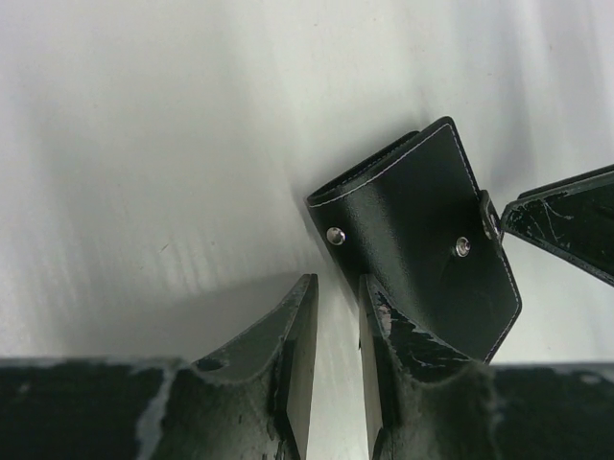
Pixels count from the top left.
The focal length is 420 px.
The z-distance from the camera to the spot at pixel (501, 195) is 0.22 metres.
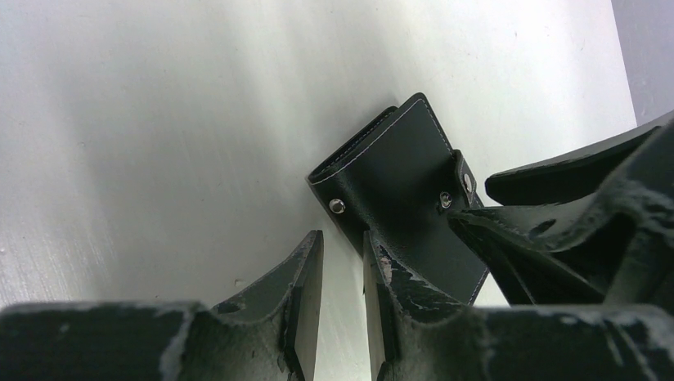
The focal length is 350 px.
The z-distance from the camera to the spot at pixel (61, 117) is 0.11 metres.
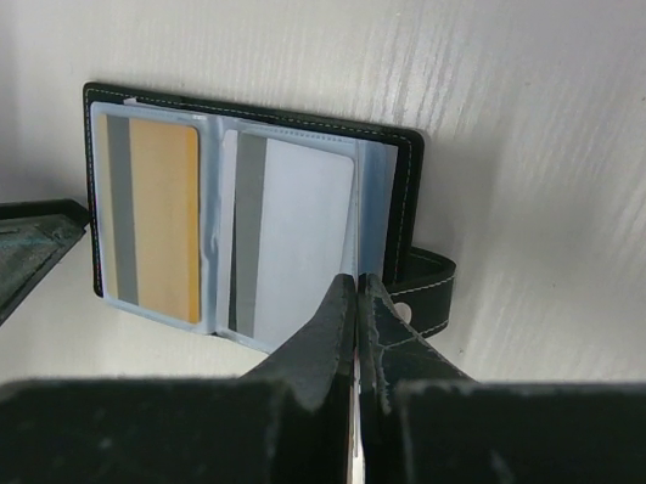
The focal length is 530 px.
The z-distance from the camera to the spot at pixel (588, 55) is 0.15 metres.
